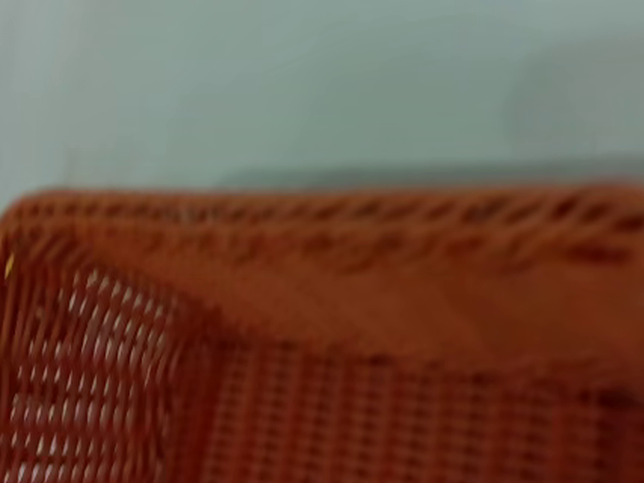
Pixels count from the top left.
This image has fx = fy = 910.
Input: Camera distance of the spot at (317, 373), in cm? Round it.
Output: Its depth is about 33 cm.
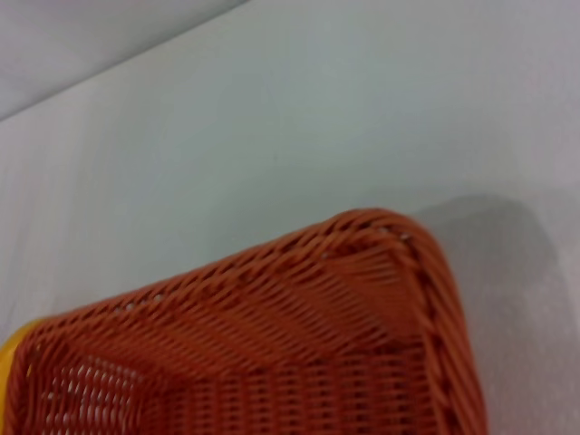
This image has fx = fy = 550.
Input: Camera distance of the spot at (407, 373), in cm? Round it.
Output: Its depth is about 26 cm.
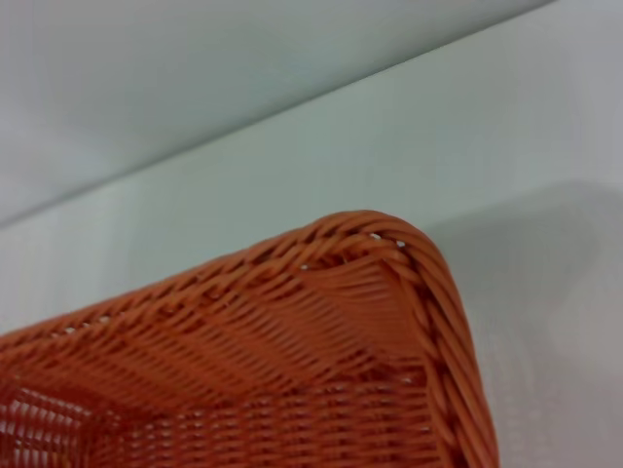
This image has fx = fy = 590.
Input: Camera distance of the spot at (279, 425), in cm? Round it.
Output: Its depth is about 35 cm.
